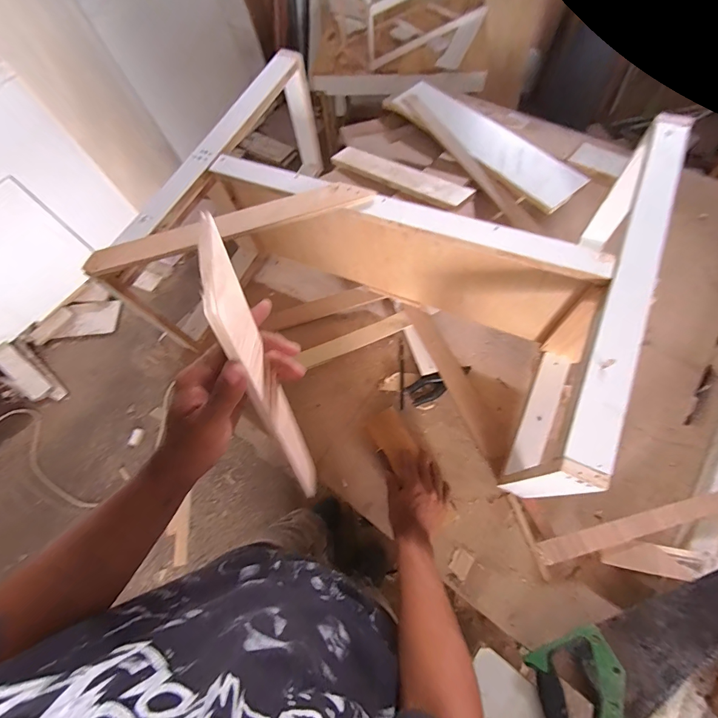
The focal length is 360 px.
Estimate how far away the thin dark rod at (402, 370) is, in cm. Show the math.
Opposite edges: (401, 339), (402, 410)
Actual span: about 15.4 cm
Span in pixels = sqrt((402 - 401)^2 + (410 - 339)^2) = 71 px
Distance from the camera = focal length * actual span / span in pixels = 360 * 15.4 / 71 = 78.1 cm
